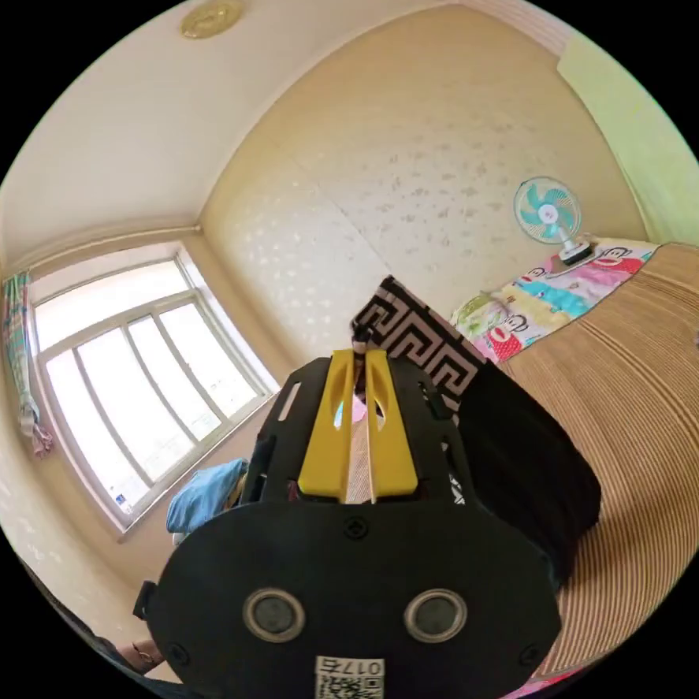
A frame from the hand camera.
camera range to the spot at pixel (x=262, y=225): 1.8 meters
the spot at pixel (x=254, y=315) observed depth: 2.2 meters
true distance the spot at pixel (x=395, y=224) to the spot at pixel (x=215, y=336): 2.0 meters
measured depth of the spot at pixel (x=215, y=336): 2.0 meters
